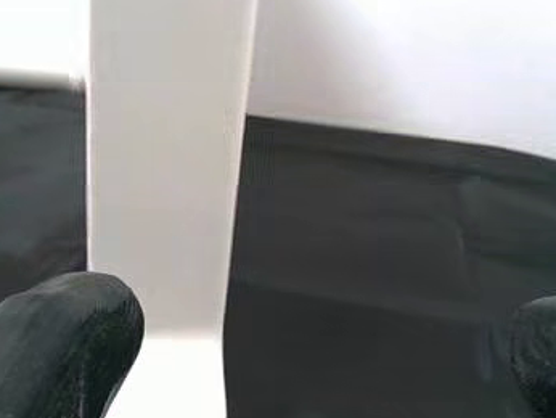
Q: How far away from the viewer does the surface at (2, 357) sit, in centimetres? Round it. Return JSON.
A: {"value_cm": 7}
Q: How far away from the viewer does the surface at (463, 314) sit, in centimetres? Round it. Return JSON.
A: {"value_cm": 34}
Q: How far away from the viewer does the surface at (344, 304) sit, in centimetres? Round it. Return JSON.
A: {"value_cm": 34}
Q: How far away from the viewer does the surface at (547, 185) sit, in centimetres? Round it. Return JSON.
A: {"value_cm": 52}
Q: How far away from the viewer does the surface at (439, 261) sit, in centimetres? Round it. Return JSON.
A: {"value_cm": 39}
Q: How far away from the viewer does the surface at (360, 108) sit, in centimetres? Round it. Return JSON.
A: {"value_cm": 60}
